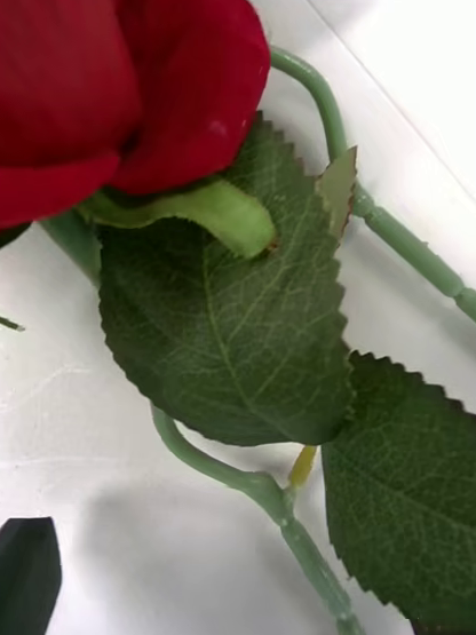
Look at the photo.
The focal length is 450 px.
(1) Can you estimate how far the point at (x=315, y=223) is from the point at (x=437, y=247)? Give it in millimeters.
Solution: 69 mm
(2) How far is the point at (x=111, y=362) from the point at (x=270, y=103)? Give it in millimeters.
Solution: 81 mm
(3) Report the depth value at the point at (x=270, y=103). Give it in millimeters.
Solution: 117 mm
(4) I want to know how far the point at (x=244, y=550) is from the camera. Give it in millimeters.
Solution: 119 mm
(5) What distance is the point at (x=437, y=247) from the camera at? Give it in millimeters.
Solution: 117 mm
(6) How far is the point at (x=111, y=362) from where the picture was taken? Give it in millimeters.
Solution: 119 mm
